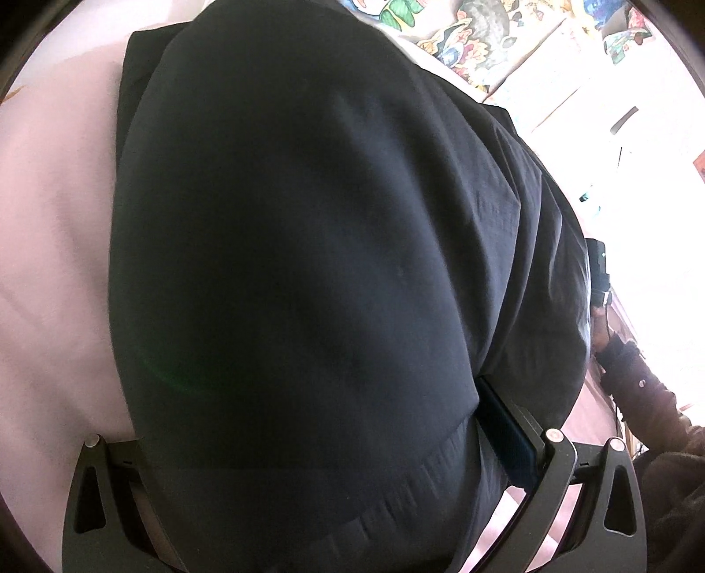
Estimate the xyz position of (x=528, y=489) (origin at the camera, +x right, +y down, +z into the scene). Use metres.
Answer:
(0.052, 0.058, 0.053)

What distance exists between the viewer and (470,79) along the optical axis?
1.277ft

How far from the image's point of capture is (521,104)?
1.595 ft

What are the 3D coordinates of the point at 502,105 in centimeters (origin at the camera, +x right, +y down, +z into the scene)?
(37.9, -48.7, 48.1)

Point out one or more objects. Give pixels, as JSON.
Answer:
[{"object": "dark garment", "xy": [287, 265]}]

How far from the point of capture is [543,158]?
54.1cm

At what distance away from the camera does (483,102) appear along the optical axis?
1.512ft

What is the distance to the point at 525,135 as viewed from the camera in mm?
634

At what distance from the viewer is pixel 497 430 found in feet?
0.263

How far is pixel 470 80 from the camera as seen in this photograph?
0.392 metres

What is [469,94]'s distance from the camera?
434mm
